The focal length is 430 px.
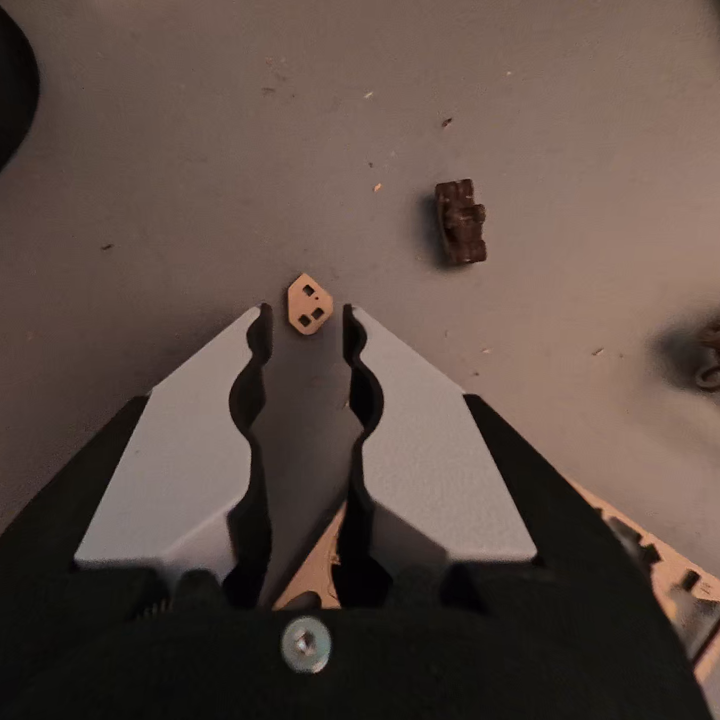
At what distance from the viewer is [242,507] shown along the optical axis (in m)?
0.07

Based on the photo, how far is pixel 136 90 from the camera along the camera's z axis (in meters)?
0.16

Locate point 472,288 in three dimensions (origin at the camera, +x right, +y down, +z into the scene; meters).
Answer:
(0.042, -0.028, 0.170)

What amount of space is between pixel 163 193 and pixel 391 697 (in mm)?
176

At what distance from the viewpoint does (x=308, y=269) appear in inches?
6.54

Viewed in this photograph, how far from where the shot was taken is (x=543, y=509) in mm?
75

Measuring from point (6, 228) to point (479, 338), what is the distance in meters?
0.19

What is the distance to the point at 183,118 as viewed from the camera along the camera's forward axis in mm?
165

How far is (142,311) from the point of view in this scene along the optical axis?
0.526 feet

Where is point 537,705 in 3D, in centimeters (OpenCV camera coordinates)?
(1.8, 3.6, 4.9)

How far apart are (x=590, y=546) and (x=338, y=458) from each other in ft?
0.34

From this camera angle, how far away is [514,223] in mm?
173

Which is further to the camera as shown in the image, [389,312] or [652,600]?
[389,312]

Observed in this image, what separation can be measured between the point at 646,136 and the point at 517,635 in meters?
0.20

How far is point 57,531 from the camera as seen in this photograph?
6.3 centimetres

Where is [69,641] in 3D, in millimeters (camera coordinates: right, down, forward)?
(-37, 35, 51)

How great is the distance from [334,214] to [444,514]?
12.9cm

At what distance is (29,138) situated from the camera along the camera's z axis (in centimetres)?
16.0

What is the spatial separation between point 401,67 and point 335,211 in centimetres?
6.5
